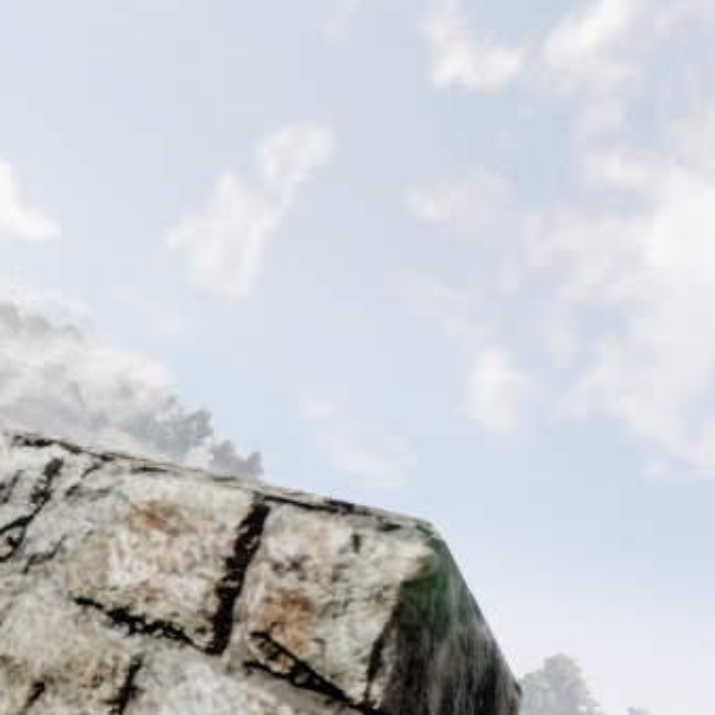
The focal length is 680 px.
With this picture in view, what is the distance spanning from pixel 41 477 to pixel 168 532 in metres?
0.44

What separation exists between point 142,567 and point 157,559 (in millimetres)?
37

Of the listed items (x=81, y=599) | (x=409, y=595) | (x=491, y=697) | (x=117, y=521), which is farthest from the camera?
(x=491, y=697)

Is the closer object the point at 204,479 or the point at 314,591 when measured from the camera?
the point at 314,591

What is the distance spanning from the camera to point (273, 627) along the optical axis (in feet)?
4.08

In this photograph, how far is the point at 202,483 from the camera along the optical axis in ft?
4.82

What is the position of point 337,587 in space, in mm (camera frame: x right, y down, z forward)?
(-47, 431, 1259)

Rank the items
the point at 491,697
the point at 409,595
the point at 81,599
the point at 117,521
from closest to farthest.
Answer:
the point at 409,595 < the point at 81,599 < the point at 117,521 < the point at 491,697

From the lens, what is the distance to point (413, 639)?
1200mm

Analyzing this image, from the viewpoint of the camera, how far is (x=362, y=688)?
115cm

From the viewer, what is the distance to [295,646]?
1.21 meters

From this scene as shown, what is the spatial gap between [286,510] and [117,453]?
1.70 feet

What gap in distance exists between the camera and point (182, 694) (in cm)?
121

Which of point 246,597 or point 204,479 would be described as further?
point 204,479

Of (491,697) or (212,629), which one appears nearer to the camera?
(212,629)

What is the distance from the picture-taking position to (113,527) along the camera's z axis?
146cm

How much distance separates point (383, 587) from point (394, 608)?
42 millimetres

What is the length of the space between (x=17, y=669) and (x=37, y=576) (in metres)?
0.20

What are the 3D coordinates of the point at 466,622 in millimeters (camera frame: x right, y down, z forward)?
(217, 572, 1490)

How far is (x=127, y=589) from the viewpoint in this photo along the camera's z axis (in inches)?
53.8

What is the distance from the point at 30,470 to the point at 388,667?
40.8 inches

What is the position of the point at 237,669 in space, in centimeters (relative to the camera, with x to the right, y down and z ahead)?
(-23, 58, 121)

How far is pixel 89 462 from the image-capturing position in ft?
5.23
